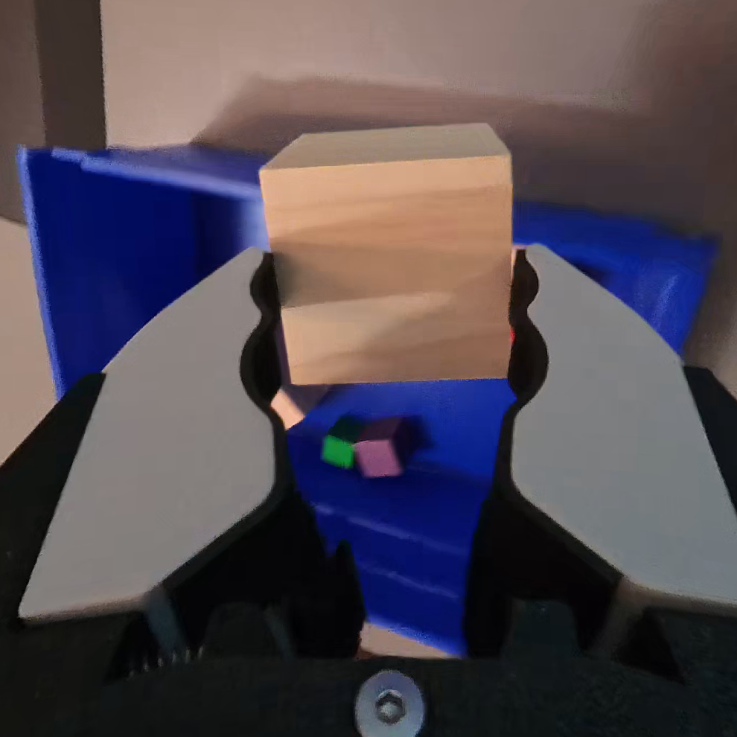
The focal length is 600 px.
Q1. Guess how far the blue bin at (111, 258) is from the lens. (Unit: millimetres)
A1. About 324 millimetres

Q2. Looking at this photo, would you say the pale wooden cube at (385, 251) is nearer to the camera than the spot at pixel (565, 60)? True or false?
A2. True

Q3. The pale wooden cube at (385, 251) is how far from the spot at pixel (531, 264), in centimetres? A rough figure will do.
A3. About 3 centimetres

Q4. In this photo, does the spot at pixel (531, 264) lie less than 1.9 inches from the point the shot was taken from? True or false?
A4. False

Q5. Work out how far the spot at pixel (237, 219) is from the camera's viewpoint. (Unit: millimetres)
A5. About 355 millimetres

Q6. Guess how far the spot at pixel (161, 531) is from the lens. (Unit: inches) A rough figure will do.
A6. About 3 inches

